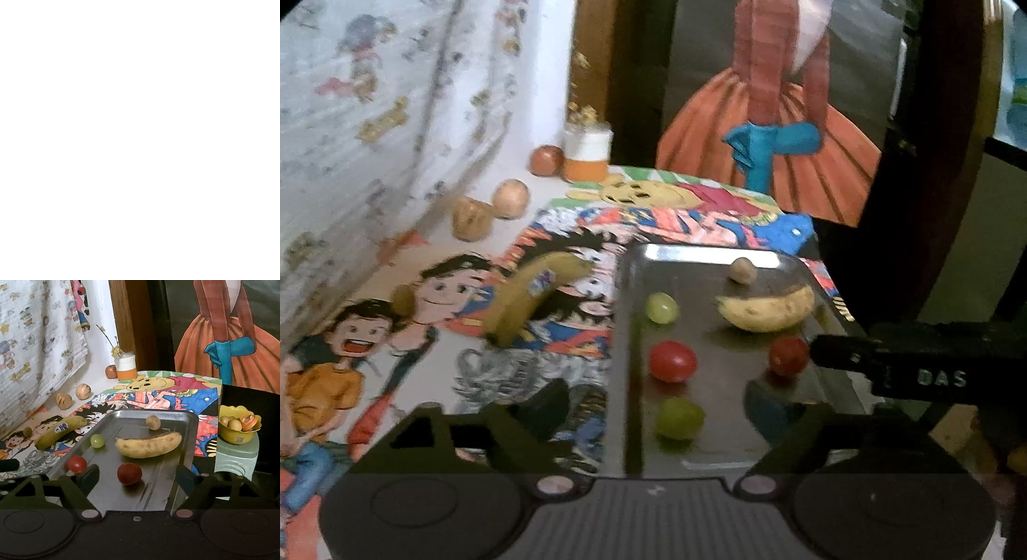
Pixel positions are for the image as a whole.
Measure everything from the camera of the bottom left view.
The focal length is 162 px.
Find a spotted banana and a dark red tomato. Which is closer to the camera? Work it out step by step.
Spotted banana: pixel (148, 445), depth ~ 23.2 cm
Dark red tomato: pixel (129, 473), depth ~ 19.7 cm
Depths: 19.7 < 23.2
Closer to the camera: dark red tomato
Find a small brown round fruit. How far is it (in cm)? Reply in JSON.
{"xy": [153, 422], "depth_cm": 29.4}
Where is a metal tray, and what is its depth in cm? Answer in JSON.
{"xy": [189, 431], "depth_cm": 27.3}
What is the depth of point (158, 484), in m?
0.201
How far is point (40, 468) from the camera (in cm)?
25.3
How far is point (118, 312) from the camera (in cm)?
54.3
